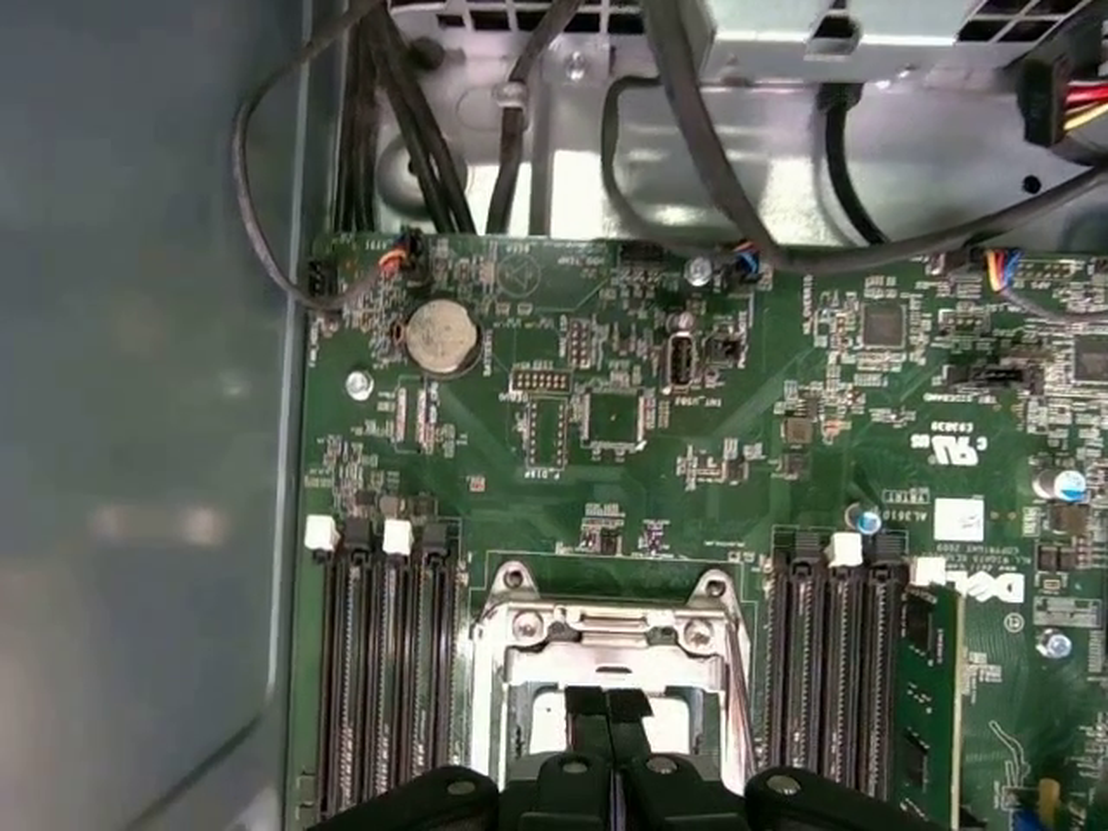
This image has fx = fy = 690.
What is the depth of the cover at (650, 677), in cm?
18.9
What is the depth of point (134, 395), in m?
0.127
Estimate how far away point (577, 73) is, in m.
0.206
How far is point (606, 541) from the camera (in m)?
0.191
